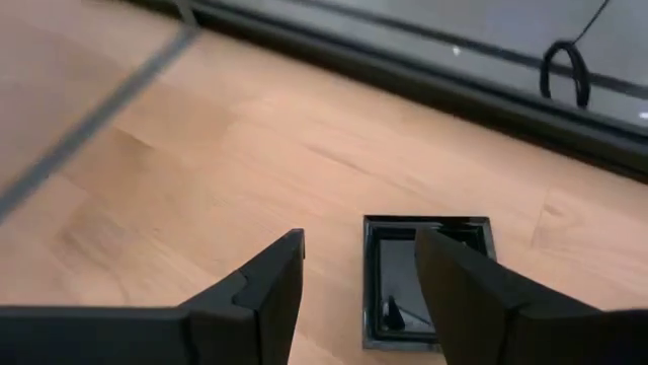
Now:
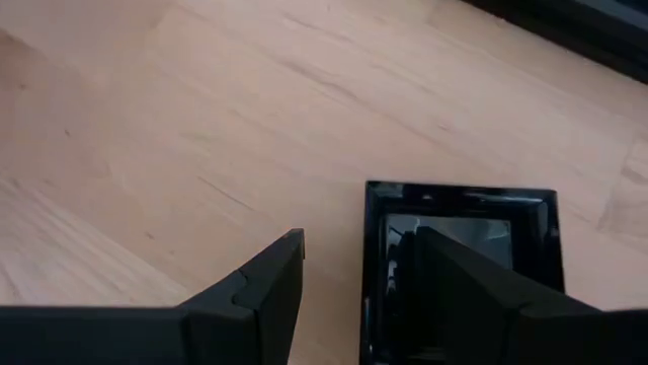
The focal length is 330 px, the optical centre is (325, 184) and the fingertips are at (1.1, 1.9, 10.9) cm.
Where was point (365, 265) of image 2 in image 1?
[364, 275]
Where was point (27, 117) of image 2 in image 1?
[146, 188]
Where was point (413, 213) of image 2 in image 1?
[398, 239]
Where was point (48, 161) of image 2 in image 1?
[156, 216]
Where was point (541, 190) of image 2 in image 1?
[479, 217]
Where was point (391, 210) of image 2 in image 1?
[383, 237]
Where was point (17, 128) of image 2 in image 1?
[139, 196]
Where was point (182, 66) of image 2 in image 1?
[245, 153]
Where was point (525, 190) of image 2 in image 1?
[470, 217]
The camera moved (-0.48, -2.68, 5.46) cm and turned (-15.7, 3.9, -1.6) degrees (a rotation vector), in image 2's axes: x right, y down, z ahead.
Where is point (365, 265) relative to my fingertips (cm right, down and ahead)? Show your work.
In image 1: (364, 275)
Lens distortion: small
With the camera's turn undone = (364, 275) rotated by (15.7, -3.9, 1.6) degrees = (339, 183)
Shift in y = 183 - 265 = -82 px
Pixels from centre = 183 - 184 = -1 px
Depth = (focal length * move down - pixels from centre * move ahead) / shift = (330 * (-2.68) - (-1) * 5.46) / (-82) = (-884.4 - (-5.46)) / (-82) = -878.94 / (-82) = 10.7 cm
Right of the camera = (x - centre x) * depth / focal length = (365 - 325) * 10.7 / 330 = 1.3 cm
Down from the camera = (y - centre y) * depth / focal length = (265 - 184) * 10.7 / 330 = 2.6 cm
From the fingertips = (right, down, depth) - fingertips = (1.3, 2.6, 10.7) - (1.1, 1.9, 10.9) = (0.2, 0.7, -0.2) cm
Would the fingertips close on that exact spot? yes
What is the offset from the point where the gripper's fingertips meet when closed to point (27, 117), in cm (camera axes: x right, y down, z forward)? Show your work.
In image 1: (146, 188)
Lens distortion: small
With the camera's turn undone = (146, 188) rotated by (15.7, -3.9, 1.6) degrees = (109, 88)
Shift in x = 109 - 27 = 82 px
Pixels from centre = 109 - 325 = -216 px
Depth = (focal length * move right - pixels from centre * move ahead) / shift = (330 * (-0.48) - (-216) * 5.46) / 82 = (-158.4 - (-1179.36)) / 82 = 1020.96 / 82 = 12.5 cm
Right of the camera = (x - centre x) * depth / focal length = (27 - 325) * 12.5 / 330 = -11.3 cm
Down from the camera = (y - centre y) * depth / focal length = (117 - 184) * 12.5 / 330 = -2.5 cm
From the fingertips = (right, down, depth) - fingertips = (-11.3, -2.5, 12.5) - (1.1, 1.9, 10.9) = (-12.4, -4.4, 1.6) cm
Would the fingertips close on that exact spot? no
